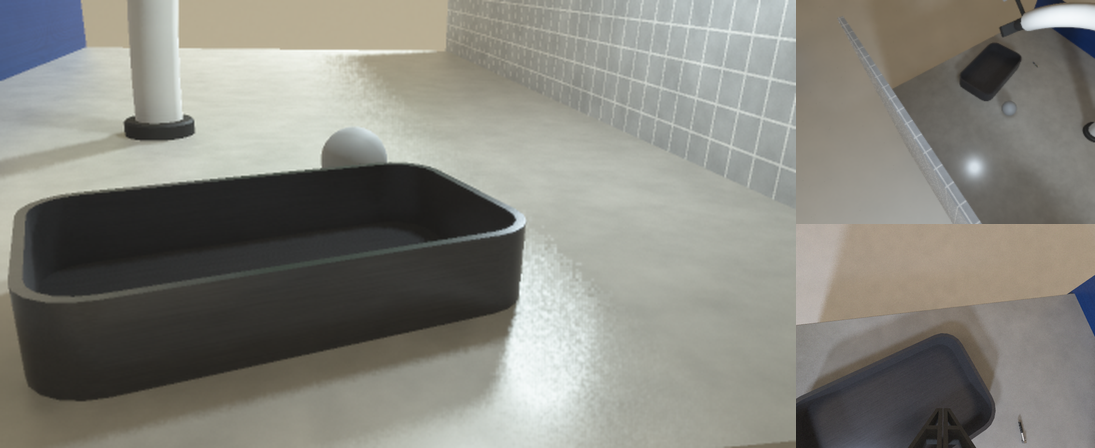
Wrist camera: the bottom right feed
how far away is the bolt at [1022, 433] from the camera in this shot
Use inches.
14.8 in.
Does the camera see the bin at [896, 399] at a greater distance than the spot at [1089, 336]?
Nope.
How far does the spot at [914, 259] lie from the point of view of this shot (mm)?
1401 mm.
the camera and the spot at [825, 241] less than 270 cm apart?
Yep.
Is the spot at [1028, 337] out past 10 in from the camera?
Yep.
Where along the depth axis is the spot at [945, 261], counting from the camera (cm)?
144.4 cm.
